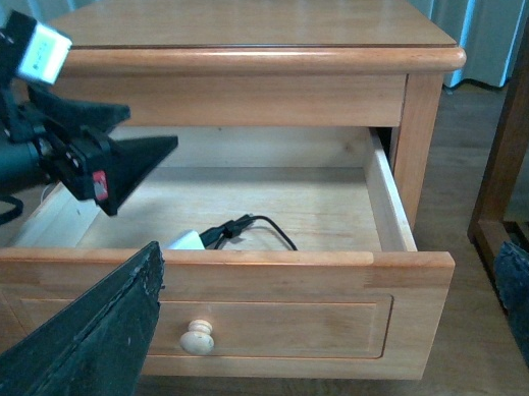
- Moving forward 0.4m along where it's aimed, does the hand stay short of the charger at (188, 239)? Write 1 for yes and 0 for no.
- 0
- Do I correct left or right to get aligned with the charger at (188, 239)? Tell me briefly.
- Easy: left.
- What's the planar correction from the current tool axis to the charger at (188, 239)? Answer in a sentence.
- It's 0.098m left and 0.172m down.
